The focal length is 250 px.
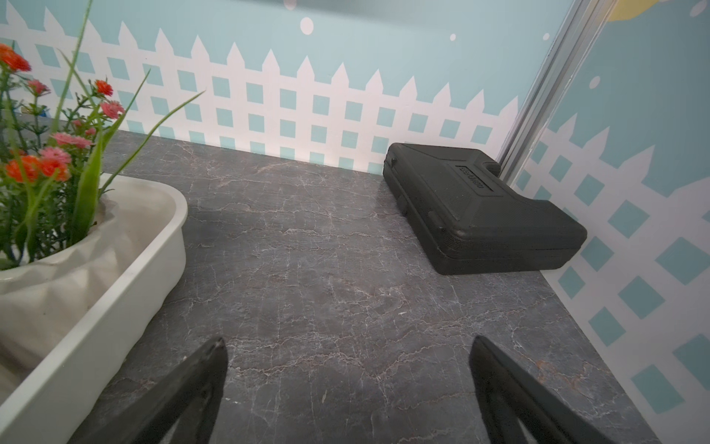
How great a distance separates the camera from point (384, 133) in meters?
0.470

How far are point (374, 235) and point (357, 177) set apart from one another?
15.0 cm

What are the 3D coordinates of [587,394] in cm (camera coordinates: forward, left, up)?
(21.1, -20.3, -14.1)

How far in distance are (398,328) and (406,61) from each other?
0.385 m

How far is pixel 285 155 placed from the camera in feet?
1.652

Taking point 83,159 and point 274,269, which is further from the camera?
point 274,269

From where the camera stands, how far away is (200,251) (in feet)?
0.872

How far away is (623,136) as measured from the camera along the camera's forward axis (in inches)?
11.56

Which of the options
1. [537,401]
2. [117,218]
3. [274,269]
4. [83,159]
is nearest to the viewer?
[537,401]

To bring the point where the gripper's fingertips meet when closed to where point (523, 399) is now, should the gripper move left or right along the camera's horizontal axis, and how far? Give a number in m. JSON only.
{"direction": "right", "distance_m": 0.047}

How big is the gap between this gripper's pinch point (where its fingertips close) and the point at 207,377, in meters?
0.050

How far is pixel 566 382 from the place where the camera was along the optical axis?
21.7 cm

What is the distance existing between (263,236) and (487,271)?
270 mm

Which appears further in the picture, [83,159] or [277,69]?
[277,69]

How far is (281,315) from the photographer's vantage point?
22.4cm

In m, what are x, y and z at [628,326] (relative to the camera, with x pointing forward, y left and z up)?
(0.265, -0.298, -0.110)

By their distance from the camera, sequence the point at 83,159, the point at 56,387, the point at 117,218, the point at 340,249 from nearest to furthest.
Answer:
the point at 56,387
the point at 83,159
the point at 117,218
the point at 340,249

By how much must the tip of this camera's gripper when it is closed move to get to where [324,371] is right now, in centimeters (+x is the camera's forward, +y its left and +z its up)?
(9.8, 2.0, -6.2)

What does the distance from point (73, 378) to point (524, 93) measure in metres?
0.602

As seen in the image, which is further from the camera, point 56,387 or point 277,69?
point 277,69

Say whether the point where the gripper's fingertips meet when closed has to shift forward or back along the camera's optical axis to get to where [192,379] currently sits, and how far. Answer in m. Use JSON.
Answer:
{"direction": "back", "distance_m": 0.018}

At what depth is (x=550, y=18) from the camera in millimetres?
378

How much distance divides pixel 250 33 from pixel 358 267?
0.391m

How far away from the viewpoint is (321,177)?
1.402 ft

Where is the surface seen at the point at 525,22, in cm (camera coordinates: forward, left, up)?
(38.1, -27.1, 27.8)

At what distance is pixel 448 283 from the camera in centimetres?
28.5

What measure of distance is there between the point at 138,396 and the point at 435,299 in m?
0.253
